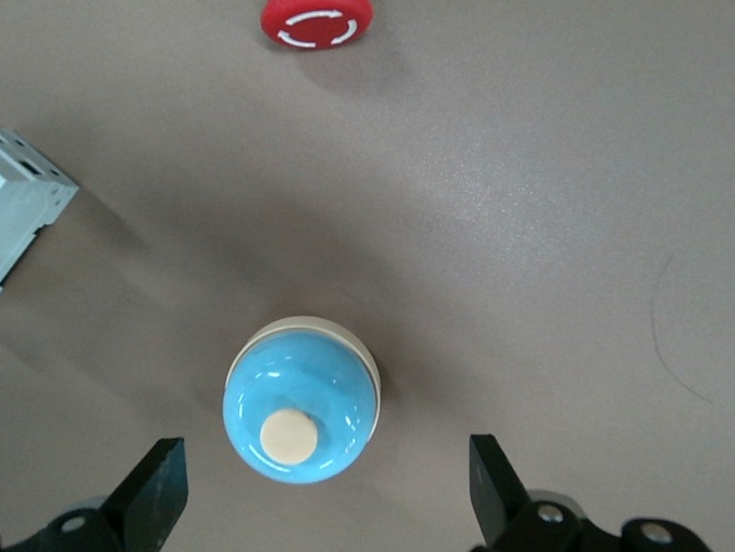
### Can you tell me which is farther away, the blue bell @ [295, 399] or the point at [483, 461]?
the blue bell @ [295, 399]

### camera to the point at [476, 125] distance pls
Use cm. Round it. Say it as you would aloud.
nineteen centimetres

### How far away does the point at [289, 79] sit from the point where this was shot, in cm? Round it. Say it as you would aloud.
eighteen centimetres

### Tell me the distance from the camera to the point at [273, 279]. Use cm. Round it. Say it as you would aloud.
twenty centimetres

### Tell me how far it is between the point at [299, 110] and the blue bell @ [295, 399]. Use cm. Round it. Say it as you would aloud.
eleven centimetres

